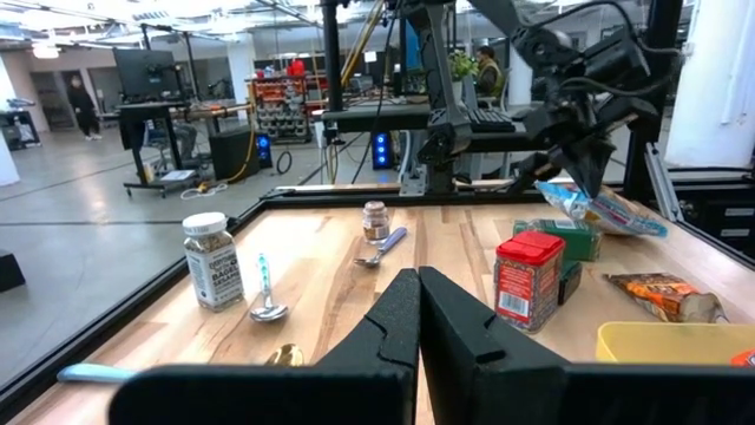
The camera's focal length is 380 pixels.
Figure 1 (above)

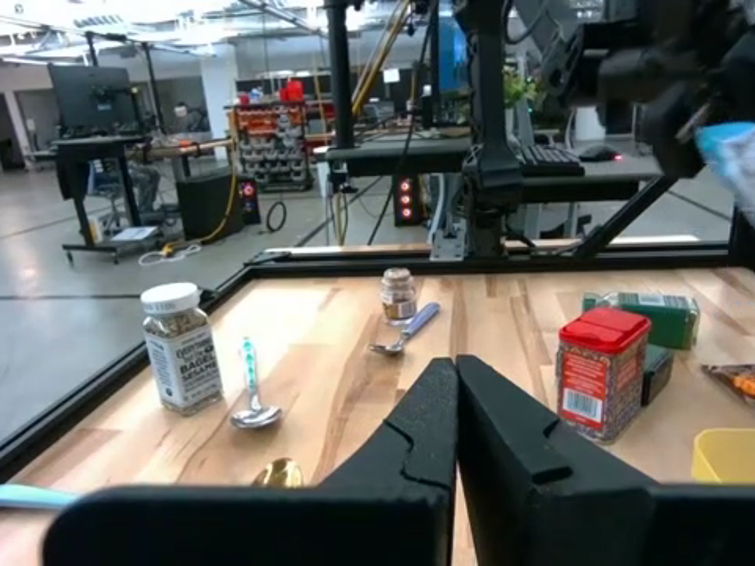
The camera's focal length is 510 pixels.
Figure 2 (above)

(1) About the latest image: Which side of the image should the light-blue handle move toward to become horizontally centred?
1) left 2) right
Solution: 2
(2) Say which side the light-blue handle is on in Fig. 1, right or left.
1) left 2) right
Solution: 1
